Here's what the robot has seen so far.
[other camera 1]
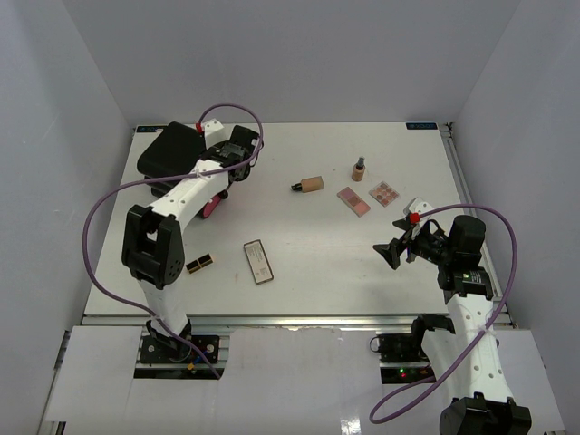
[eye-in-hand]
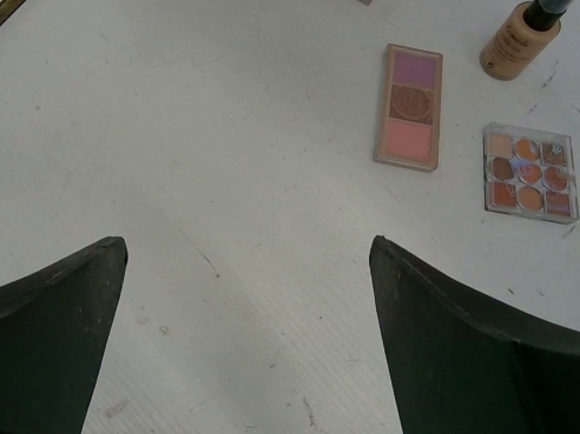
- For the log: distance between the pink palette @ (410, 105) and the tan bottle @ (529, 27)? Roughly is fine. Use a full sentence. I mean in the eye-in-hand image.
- distance from the pink palette @ (410, 105) to the tan bottle @ (529, 27) is roughly 10 centimeters
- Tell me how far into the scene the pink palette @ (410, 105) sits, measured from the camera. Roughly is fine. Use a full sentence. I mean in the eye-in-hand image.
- Seen from the camera, the pink palette @ (410, 105) lies at a depth of 36 centimeters.
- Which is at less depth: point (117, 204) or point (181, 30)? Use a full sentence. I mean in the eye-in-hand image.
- Between point (117, 204) and point (181, 30), the one that comes first in depth is point (117, 204).
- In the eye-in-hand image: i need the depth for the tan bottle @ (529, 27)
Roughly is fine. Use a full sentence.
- Looking through the camera, the tan bottle @ (529, 27) is about 34 centimeters away.
